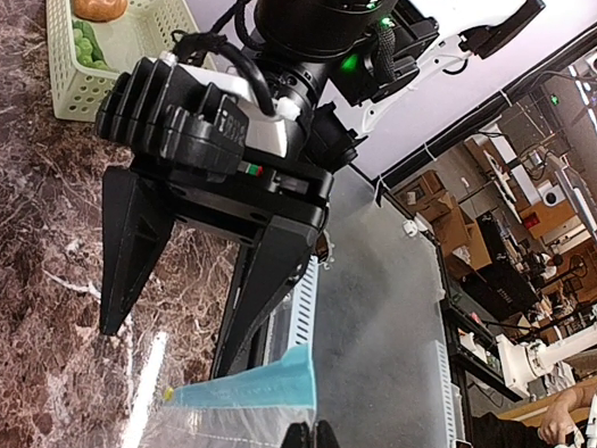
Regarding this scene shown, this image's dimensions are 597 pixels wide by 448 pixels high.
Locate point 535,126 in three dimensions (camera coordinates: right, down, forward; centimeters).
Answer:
(246.8, -102.4, 347.9)

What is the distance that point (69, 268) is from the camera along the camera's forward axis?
29.8cm

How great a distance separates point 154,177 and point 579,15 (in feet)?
2.738

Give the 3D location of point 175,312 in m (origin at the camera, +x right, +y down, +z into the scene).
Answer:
(-0.119, 0.085, 0.358)

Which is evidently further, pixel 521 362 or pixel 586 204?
pixel 521 362

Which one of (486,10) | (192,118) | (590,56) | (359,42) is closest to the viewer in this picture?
(192,118)

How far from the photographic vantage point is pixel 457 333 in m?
0.788

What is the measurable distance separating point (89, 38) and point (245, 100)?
17.04 inches

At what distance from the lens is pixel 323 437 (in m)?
0.080

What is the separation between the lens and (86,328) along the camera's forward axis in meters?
0.284

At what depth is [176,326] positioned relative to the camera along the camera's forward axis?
0.350 meters

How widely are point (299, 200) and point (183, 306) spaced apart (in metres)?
0.242

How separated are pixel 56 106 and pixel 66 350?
0.255 metres

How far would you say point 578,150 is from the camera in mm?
3494

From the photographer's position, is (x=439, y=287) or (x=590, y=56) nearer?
(x=590, y=56)

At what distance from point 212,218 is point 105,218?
60mm

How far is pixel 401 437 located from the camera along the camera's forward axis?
0.492 meters

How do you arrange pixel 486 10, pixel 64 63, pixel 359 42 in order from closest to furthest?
1. pixel 359 42
2. pixel 486 10
3. pixel 64 63

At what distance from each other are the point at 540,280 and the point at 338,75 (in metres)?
4.198

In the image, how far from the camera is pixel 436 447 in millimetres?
534

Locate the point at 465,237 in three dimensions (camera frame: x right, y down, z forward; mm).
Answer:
(1441, 110, 3158)

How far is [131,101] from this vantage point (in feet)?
0.295
